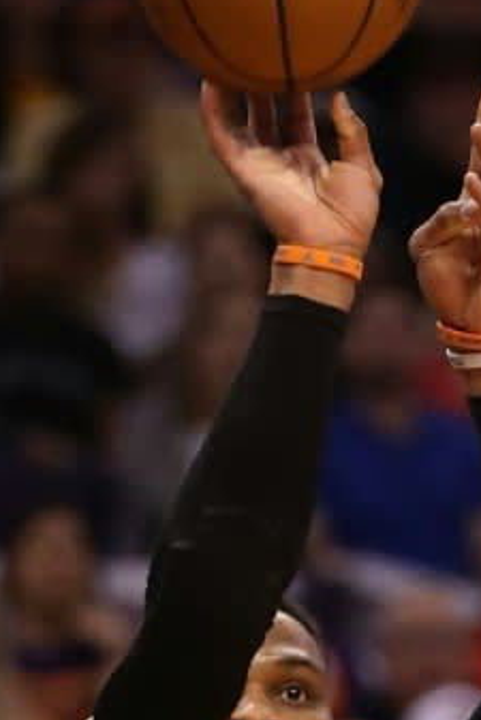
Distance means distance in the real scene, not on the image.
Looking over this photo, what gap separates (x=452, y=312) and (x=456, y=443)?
39.2ft

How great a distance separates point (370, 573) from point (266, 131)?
11.2 metres

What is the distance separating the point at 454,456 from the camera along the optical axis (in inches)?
773

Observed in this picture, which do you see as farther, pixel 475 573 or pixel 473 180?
pixel 475 573

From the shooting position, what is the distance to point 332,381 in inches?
285

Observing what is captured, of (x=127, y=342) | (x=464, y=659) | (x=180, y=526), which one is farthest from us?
(x=127, y=342)

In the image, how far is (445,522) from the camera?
19.6m

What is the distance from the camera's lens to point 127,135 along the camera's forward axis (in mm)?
21400

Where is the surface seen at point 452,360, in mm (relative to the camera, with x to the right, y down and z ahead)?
(241, 0, 7866)

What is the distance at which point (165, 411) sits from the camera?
19287 millimetres

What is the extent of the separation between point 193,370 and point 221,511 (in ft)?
39.4

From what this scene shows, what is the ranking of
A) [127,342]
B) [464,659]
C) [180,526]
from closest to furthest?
1. [180,526]
2. [464,659]
3. [127,342]

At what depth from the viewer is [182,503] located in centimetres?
703

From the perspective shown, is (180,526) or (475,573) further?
(475,573)

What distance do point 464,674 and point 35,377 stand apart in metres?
2.63

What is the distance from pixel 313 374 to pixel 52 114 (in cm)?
1554

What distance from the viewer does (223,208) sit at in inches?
822

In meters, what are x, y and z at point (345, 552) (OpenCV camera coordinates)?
(0.29, 0.53, 19.16)

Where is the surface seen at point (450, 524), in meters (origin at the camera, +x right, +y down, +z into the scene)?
(0.60, 0.47, 19.63)

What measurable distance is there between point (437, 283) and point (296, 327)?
2.26 ft

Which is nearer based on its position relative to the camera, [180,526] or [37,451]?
[180,526]

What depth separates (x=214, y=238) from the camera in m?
20.0

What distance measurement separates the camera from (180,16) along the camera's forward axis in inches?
302
